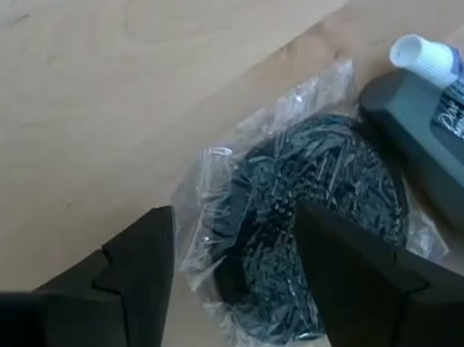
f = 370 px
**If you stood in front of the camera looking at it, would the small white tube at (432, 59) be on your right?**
no

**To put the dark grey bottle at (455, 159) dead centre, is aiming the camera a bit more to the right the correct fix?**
yes

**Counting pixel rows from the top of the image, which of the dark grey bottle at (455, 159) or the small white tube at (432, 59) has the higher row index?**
the dark grey bottle

